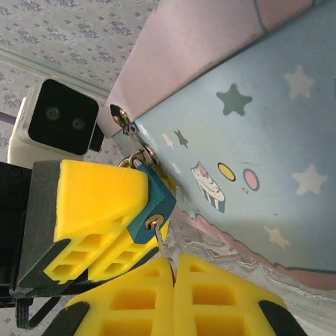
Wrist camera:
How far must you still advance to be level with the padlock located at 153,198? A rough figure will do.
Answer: 2 cm
